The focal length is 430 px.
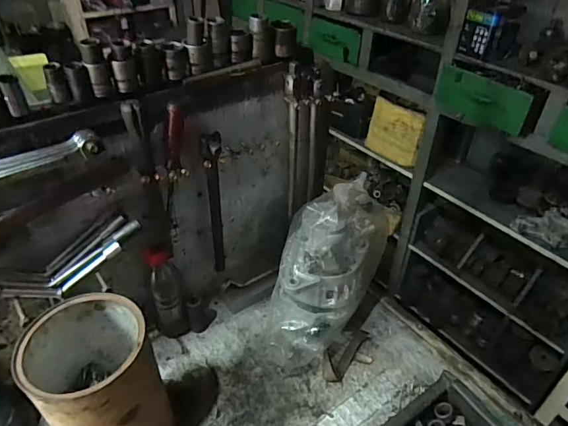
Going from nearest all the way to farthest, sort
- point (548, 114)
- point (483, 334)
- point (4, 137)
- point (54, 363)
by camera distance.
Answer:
point (4, 137)
point (54, 363)
point (548, 114)
point (483, 334)

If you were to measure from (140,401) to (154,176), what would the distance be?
0.27 meters

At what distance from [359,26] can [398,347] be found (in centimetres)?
108.2

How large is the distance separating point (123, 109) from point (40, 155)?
100 millimetres

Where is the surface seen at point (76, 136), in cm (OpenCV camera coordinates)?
(-23.4, -8.7, 48.8)

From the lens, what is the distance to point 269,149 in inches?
27.37

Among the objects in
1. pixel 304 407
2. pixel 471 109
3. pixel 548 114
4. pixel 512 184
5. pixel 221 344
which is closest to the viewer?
pixel 304 407

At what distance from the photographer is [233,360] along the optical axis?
2.281 ft

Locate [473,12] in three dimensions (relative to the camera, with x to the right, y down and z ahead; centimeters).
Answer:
(48.3, -50.8, 107.0)

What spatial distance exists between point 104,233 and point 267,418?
13.74 inches

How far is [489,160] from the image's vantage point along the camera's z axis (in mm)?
1409

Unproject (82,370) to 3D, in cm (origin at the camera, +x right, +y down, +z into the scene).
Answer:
(-26.3, 20.5, 56.4)

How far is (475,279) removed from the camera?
1.45 metres

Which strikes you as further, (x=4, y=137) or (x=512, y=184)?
(x=512, y=184)

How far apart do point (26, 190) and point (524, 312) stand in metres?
1.38

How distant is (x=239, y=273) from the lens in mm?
819

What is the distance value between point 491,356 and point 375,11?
127.2 centimetres

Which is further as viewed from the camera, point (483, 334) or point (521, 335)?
point (483, 334)

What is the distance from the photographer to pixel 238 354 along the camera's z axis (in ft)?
2.31

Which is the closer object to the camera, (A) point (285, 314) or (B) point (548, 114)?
(A) point (285, 314)

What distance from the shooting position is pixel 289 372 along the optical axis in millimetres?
680

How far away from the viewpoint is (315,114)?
0.69 metres

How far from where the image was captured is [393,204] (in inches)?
63.44
